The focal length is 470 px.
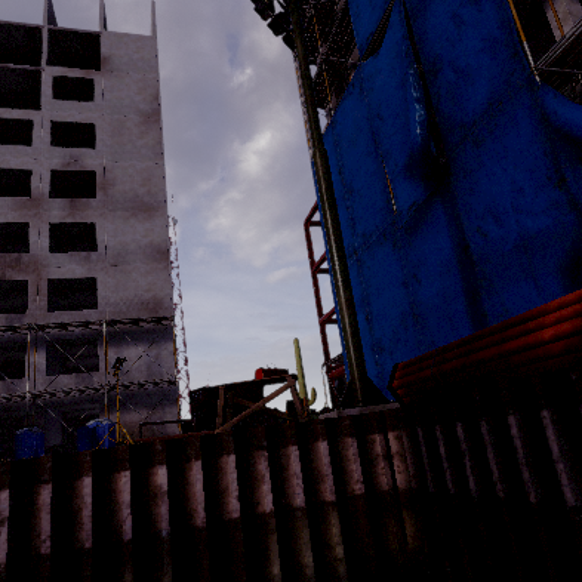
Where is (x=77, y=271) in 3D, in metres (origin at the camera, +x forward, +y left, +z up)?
(31.18, 13.77, 1.22)

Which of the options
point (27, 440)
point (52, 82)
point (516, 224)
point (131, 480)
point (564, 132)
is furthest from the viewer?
point (52, 82)

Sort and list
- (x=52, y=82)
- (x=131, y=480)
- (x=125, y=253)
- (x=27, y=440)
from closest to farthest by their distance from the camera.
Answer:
(x=131, y=480), (x=27, y=440), (x=125, y=253), (x=52, y=82)

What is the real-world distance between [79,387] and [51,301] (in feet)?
28.9

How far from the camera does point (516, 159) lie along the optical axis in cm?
1292

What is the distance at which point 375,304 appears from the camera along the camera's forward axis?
21.6 metres

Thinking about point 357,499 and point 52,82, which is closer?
point 357,499

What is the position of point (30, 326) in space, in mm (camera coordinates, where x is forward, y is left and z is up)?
(27742, 14958, -2071)

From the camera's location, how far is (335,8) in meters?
28.5

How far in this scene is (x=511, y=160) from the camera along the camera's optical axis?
13082 millimetres

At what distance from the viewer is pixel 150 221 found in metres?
33.6

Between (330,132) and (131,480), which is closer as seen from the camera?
(131,480)

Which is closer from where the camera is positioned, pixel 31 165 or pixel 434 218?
pixel 434 218

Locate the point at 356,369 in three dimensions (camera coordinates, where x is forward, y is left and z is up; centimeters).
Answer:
(896, -126, -150)

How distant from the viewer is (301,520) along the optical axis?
7.14 meters

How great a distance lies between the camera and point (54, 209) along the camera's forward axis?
32151 millimetres

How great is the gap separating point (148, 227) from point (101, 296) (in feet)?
19.3

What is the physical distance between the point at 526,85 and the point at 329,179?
662 centimetres

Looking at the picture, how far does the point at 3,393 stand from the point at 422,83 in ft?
90.2

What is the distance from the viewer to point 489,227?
1406 cm

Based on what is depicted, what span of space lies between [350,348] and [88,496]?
4980 mm

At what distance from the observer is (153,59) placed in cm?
3815

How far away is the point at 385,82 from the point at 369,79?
5.56ft
